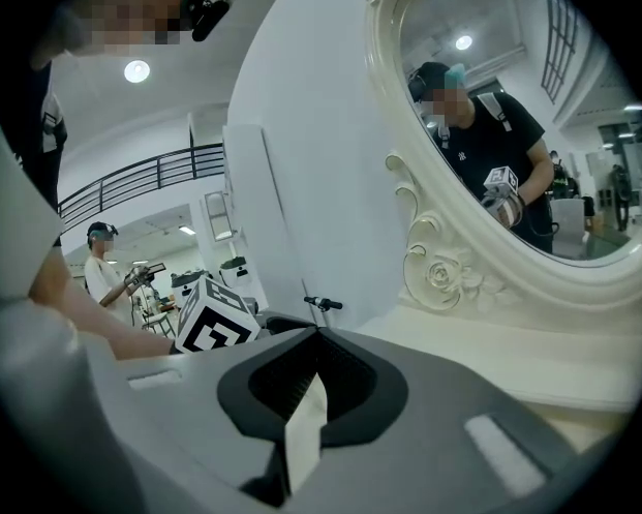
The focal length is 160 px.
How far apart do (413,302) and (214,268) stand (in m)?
3.049

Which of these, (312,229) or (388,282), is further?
(312,229)

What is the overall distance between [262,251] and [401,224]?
74.3 cm

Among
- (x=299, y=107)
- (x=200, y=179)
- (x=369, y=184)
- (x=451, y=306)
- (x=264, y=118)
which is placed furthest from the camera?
(x=200, y=179)

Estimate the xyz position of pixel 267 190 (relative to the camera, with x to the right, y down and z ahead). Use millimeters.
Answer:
(-321, -394, 858)

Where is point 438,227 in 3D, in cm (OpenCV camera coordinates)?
(19.2, -4.8, 21.6)

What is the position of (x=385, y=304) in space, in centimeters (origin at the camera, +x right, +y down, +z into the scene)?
(18.8, 14.0, 43.0)

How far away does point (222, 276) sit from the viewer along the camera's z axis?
2011 millimetres

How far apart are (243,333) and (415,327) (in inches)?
11.44

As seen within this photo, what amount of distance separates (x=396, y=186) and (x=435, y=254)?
5.59 inches

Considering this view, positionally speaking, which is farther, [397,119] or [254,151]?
[254,151]

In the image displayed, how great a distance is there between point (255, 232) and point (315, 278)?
16.84 inches

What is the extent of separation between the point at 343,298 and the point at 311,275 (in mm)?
249

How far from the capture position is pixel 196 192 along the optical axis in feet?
8.087

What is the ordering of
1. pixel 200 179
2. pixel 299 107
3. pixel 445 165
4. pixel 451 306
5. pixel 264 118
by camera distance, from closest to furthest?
pixel 445 165
pixel 451 306
pixel 299 107
pixel 264 118
pixel 200 179

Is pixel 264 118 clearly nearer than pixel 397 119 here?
No

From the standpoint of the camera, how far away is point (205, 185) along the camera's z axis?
2.533 metres

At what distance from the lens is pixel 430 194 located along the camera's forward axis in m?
0.206

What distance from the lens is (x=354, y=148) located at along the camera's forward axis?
0.358 meters

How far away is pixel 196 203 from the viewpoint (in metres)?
2.471

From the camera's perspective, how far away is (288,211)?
0.830 m

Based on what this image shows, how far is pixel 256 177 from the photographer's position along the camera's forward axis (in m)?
0.826

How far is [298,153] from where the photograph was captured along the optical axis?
1.923 ft
